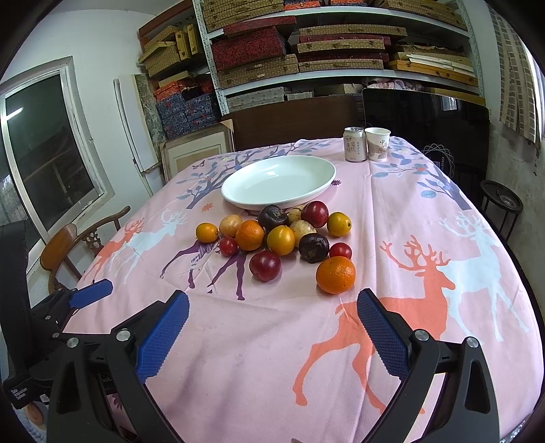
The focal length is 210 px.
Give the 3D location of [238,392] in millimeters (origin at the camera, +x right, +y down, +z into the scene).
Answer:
(-34, 153, 157)

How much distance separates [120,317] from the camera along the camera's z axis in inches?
9.71

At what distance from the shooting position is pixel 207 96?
1.251m

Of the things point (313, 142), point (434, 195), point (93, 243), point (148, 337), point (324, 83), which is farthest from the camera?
point (324, 83)

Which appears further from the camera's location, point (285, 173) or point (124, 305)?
point (285, 173)

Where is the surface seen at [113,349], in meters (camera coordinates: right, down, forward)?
(-0.059, 0.043, 0.051)

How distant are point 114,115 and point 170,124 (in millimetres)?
519

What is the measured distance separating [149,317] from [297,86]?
1.518m

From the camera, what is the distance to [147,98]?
1.214 metres

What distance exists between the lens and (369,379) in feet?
0.468

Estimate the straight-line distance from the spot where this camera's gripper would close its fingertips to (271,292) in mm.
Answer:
131

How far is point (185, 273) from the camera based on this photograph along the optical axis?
12.32 inches

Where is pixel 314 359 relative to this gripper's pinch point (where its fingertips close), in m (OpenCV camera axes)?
(0.038, 0.086, 0.045)

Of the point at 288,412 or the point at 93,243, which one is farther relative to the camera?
the point at 93,243

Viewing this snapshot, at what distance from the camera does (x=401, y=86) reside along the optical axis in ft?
2.960

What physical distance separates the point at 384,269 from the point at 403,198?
0.182m

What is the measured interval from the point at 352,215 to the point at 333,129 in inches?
40.91

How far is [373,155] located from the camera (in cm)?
49.5

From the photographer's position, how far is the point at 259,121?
48.44 inches

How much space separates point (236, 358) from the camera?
188 millimetres

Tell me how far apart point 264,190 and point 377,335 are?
0.418 meters

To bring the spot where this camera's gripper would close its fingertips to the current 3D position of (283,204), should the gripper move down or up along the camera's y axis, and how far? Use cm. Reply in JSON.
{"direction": "up", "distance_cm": 8.6}

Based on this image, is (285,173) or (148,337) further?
(285,173)

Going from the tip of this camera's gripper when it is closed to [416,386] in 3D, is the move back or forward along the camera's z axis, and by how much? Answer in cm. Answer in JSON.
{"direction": "back", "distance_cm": 9.0}

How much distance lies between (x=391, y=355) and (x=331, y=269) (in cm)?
15.8

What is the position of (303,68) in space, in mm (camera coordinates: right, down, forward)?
(180, -993, 978)

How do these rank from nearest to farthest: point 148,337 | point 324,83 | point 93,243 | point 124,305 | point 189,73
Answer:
1. point 148,337
2. point 124,305
3. point 93,243
4. point 324,83
5. point 189,73
